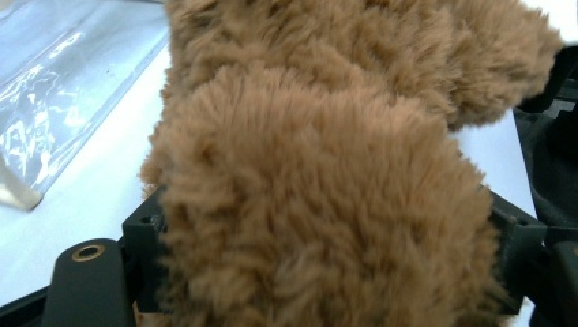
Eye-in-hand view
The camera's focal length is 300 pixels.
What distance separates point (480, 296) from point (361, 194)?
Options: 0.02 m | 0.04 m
0.04 m
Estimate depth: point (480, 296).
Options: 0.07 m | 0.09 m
0.07 m
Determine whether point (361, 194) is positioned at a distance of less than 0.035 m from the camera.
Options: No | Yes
No
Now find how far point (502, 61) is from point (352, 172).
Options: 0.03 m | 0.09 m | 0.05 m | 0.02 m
0.09 m
